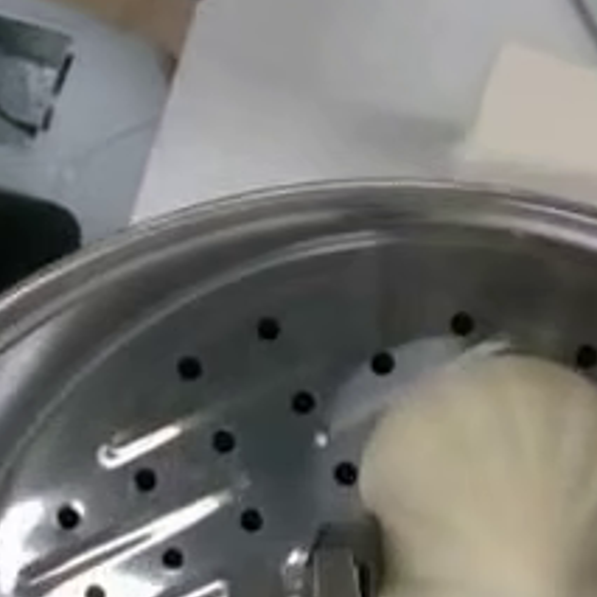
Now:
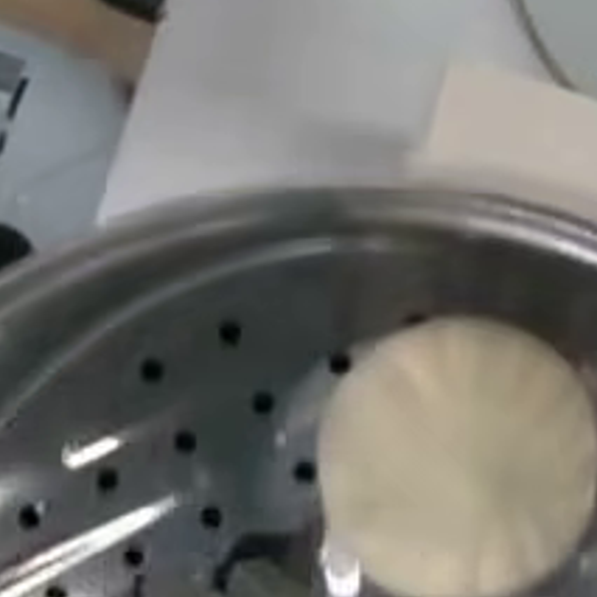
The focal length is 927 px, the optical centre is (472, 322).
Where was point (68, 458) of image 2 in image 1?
[105, 457]
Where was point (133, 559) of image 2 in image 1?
[171, 561]
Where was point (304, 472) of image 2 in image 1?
[344, 475]
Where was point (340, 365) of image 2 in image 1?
[383, 365]
